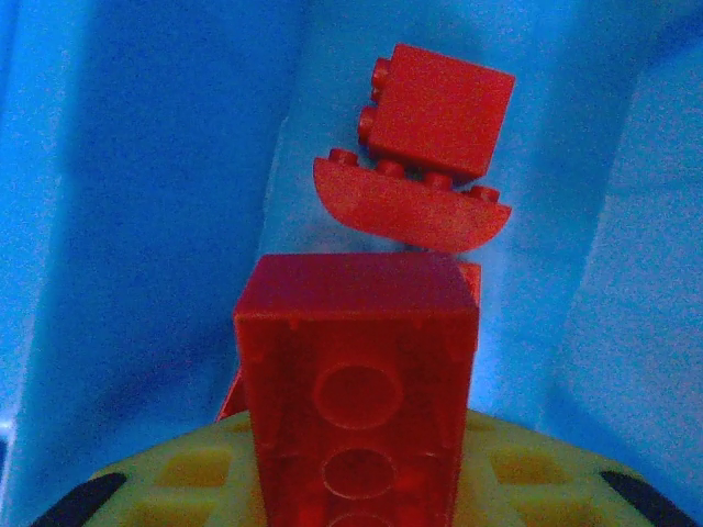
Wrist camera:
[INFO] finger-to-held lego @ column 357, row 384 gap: 3.9 cm
